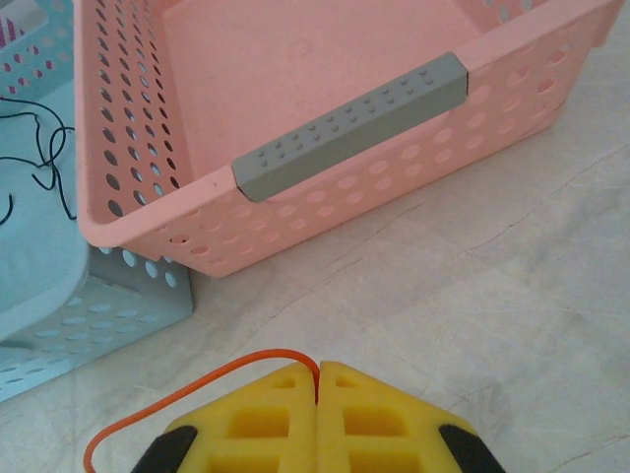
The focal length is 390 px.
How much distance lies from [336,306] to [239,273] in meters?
0.059

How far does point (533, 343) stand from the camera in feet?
0.505

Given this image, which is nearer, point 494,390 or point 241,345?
point 494,390

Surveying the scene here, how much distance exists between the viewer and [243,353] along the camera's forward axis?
195 mm

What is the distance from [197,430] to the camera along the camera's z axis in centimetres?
6.4

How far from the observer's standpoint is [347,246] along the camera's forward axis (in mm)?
198

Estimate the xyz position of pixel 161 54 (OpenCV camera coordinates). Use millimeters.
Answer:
(-115, -141, 297)

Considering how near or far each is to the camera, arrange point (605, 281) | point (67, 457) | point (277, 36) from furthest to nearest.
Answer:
point (277, 36), point (67, 457), point (605, 281)

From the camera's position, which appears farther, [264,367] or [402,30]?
[402,30]

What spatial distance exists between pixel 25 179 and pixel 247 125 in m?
0.206

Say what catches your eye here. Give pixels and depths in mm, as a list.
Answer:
- pink basket [345,217]: 194 mm

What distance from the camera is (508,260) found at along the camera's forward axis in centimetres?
16.9

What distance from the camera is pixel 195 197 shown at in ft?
0.427

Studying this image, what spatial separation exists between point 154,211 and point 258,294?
8.5 cm

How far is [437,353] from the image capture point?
0.540 ft

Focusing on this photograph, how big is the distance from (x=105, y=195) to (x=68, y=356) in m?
0.100

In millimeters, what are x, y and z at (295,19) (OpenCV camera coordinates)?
(-10, -156, 274)

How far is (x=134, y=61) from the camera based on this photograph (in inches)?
9.65
